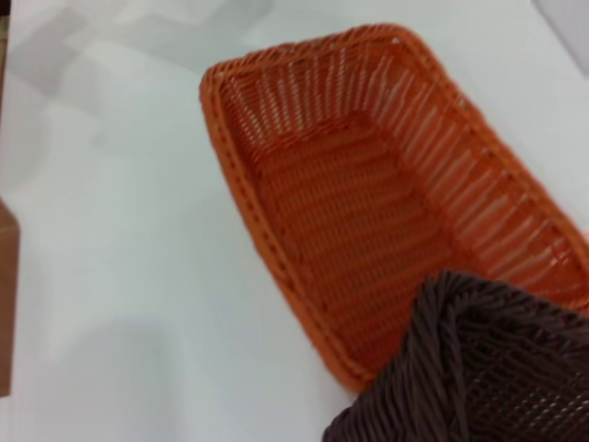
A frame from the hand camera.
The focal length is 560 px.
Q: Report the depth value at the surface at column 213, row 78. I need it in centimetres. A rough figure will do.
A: Approximately 43 centimetres.
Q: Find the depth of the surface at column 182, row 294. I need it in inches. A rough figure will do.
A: Approximately 17 inches.
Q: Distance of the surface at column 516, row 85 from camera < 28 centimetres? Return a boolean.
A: False
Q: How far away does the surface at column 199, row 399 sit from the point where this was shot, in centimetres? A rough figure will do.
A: Approximately 39 centimetres.
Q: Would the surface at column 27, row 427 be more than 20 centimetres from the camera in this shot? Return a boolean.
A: True
